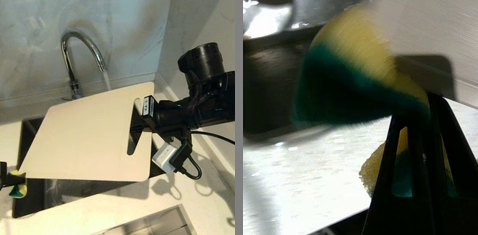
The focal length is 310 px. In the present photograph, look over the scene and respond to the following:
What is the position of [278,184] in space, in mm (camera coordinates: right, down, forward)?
(-61, 51, 239)

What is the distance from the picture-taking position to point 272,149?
0.741 ft

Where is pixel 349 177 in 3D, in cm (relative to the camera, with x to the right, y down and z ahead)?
(-0.8, 5.2, 26.3)

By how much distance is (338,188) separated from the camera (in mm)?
263

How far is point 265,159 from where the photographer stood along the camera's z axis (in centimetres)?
22.6

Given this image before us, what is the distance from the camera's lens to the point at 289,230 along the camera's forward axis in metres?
0.26

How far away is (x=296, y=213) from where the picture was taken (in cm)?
25.6

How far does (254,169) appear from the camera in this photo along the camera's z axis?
0.23 metres

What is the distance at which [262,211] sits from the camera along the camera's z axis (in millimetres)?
242

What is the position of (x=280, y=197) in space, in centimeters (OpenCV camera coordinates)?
(-6.1, 6.3, 24.4)

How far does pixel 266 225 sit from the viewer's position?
0.25 meters

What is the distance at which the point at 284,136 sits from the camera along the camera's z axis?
0.739 ft
